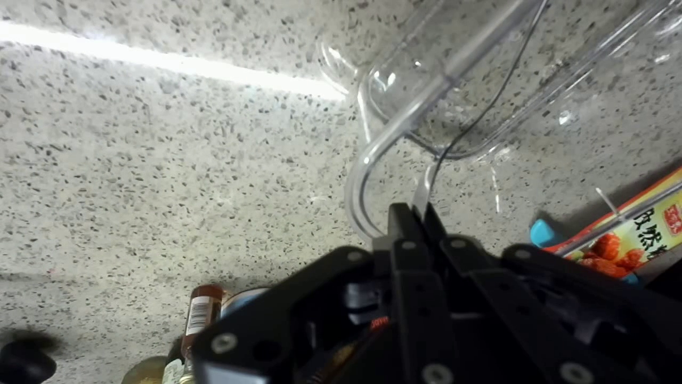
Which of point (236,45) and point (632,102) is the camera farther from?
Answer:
point (632,102)
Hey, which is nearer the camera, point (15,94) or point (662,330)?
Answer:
point (662,330)
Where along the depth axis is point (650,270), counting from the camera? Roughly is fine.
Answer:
395 mm
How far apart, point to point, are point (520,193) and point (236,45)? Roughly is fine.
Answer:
221 mm
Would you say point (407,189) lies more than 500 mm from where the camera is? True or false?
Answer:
false
